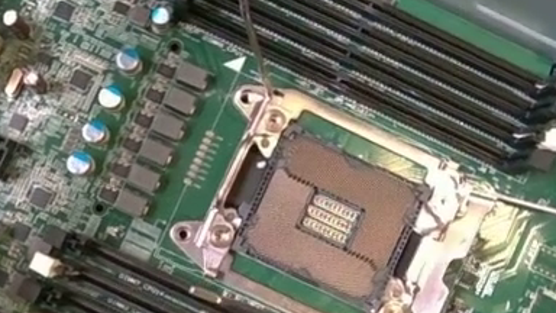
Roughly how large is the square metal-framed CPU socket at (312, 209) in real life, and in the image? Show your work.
Actual size ≈ 5.9 cm
Edges: (259, 185), (403, 251)
Size in the image = √((403 − 259)² + (251 − 185)²) = 158 px
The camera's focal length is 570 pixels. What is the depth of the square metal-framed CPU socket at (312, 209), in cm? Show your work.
Depth = focal length × actual size / size in the image = 570 × 5.9 / 158 = 21.3 cm
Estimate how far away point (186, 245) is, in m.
0.213
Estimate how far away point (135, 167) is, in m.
0.207
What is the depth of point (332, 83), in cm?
20.9
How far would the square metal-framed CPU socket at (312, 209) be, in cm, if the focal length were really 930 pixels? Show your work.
Depth = focal length × actual size / size in the image = 930 × 5.9 / 158 = 34.7 cm
